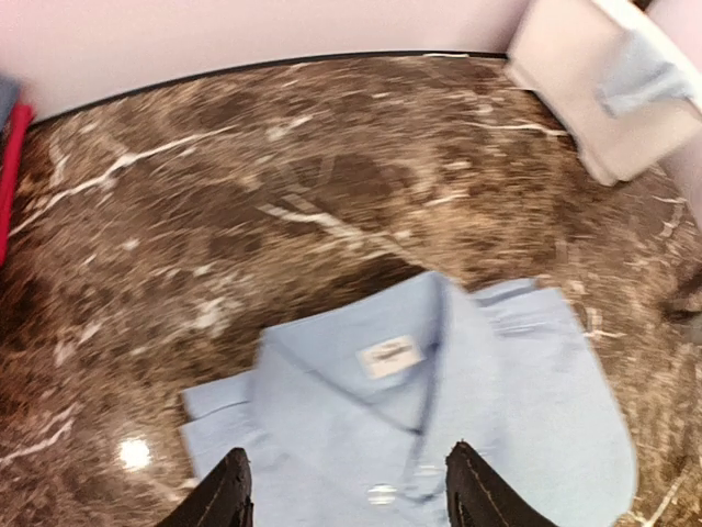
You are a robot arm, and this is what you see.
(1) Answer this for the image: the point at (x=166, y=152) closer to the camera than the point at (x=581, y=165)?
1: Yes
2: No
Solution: 1: Yes
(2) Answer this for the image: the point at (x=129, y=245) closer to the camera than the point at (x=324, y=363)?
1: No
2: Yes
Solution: 1: No
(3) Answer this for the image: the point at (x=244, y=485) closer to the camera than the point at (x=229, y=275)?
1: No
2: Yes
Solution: 2: Yes
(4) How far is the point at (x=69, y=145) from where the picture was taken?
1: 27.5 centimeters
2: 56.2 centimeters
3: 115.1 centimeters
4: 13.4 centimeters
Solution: 1: 27.5 centimeters
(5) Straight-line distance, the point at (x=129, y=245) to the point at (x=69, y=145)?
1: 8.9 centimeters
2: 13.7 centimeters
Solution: 2: 13.7 centimeters
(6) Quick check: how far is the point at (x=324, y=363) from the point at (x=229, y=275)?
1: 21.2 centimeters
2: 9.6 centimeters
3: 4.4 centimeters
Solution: 2: 9.6 centimeters
